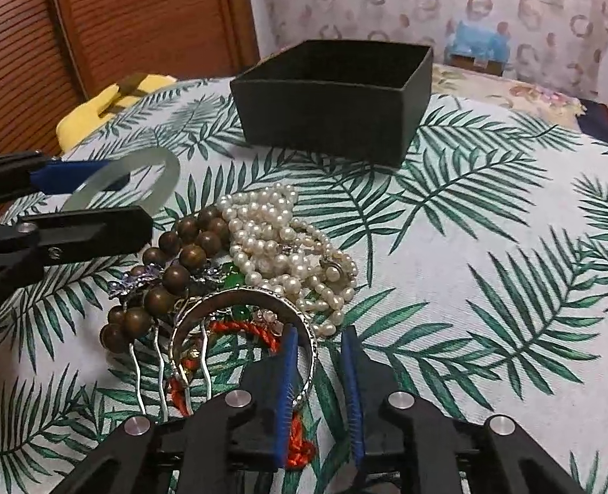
Not the pixel distance, the real one: how far is point (451,0) from point (297,157)?
78.5 in

I'd like the distance from the camera to point (78,459).
4.1 in

distance from camera to point (451,0)?
54.5 in

Point (185,326): more than 4 in from the lens or not?
yes

